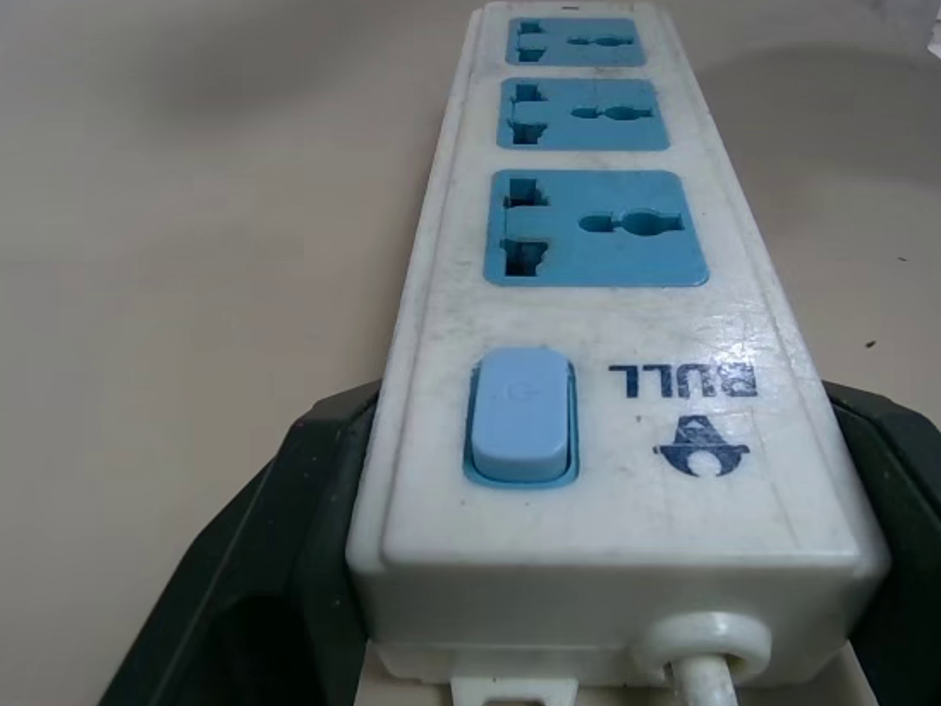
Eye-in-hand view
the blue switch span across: 0.5 inches
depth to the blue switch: 3.0 inches
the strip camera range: 4.0 inches
